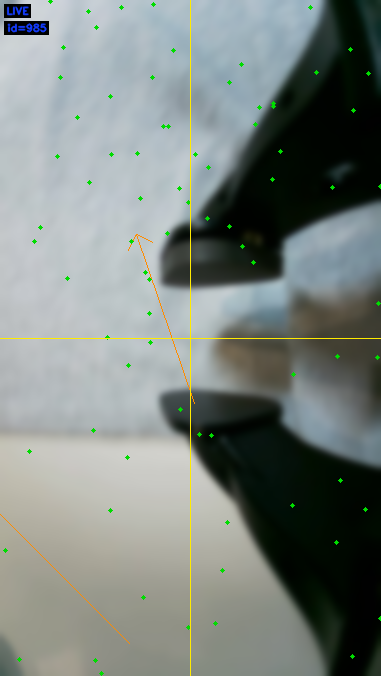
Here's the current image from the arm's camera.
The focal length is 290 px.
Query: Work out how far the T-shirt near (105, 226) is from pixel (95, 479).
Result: about 168mm
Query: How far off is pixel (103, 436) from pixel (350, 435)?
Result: about 148mm
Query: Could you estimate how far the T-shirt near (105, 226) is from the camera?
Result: about 165mm
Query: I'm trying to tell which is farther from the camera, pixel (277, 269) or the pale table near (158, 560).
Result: the pale table near (158, 560)
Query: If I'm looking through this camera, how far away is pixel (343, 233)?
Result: about 131mm
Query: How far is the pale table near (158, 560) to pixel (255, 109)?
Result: about 273mm
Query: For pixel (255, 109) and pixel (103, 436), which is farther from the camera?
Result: pixel (103, 436)
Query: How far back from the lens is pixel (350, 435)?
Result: about 147mm
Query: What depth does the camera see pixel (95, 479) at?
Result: about 203mm
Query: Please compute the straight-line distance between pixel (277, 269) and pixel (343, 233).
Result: about 61mm
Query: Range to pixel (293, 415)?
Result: about 154mm
